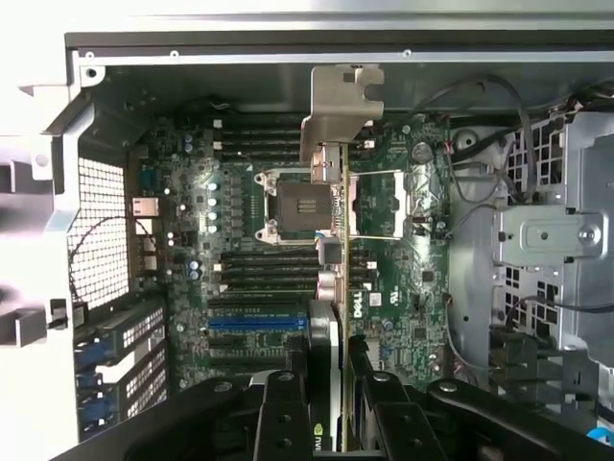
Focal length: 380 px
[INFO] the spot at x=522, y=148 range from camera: 359 mm.
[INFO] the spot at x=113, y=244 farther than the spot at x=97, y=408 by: 52 mm.
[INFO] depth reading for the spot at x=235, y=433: 96 mm.
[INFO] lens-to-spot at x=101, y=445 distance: 74 mm.
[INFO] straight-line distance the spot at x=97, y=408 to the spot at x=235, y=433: 223 mm.
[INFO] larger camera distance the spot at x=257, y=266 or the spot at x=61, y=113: The spot at x=257, y=266.
